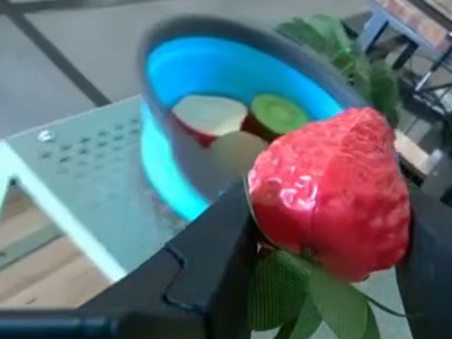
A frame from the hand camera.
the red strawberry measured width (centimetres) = 2.8
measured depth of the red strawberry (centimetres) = 8.8
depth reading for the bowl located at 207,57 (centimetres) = 40.3
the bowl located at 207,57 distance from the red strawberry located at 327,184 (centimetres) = 32.8
